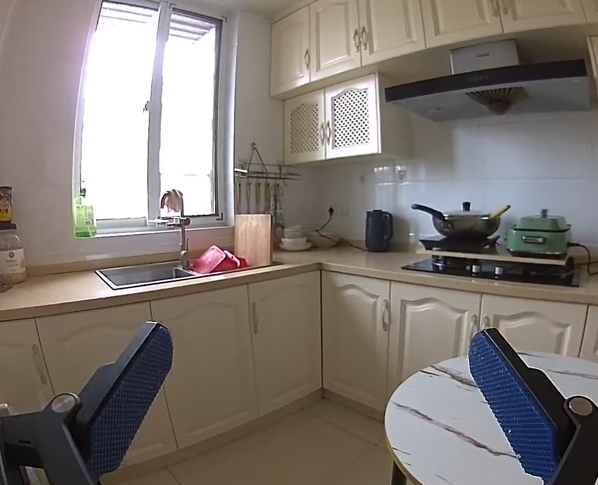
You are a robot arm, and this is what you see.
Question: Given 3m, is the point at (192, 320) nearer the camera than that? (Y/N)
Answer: Y

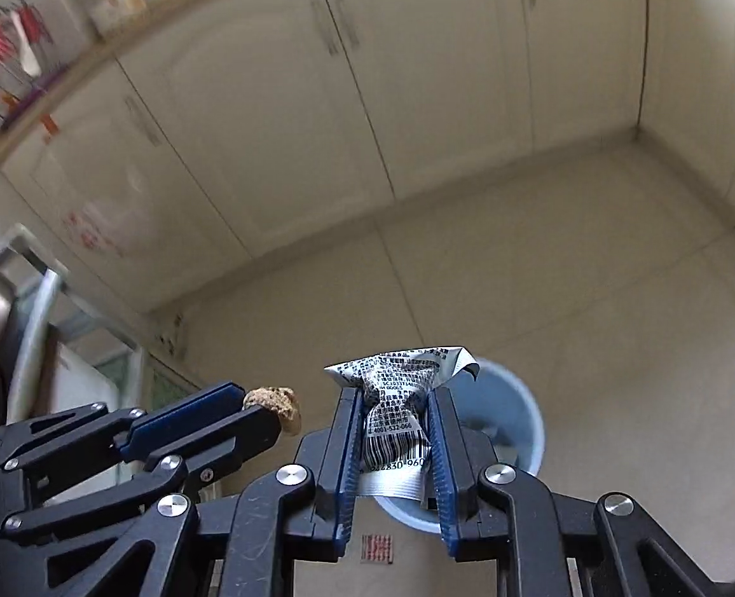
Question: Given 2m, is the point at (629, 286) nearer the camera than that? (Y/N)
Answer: Y

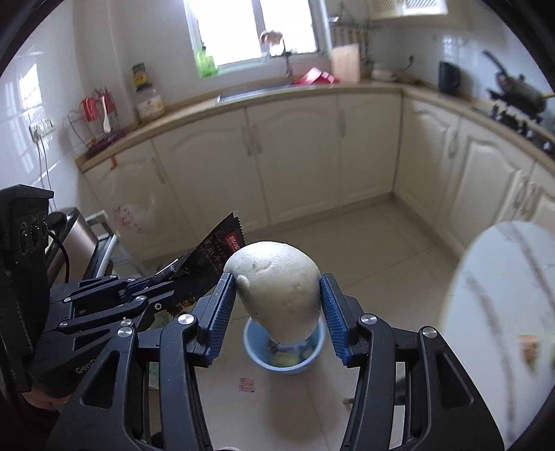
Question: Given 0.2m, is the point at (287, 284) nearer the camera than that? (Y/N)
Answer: Y

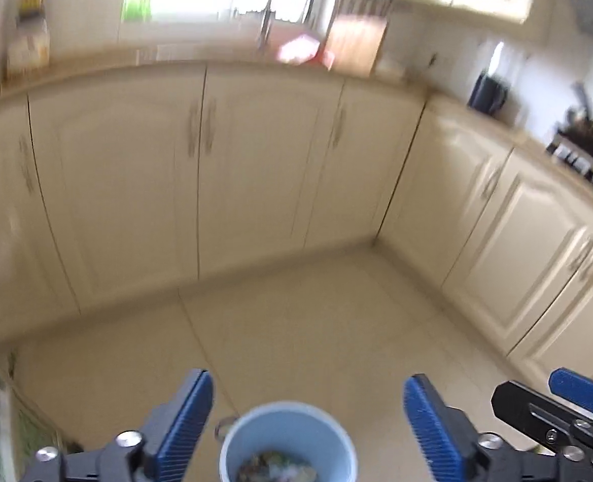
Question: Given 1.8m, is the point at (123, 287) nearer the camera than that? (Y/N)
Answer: Y

